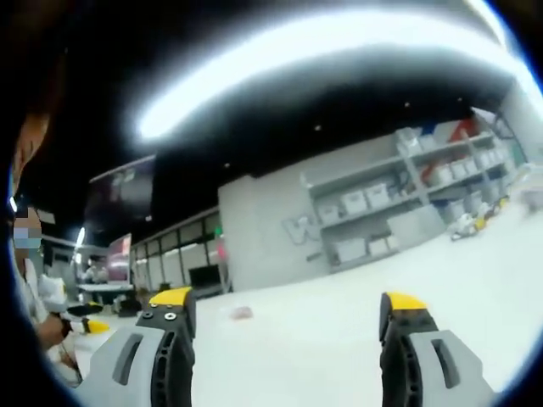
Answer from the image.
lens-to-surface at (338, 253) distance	258 cm
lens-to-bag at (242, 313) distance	50 cm
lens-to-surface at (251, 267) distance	325 cm
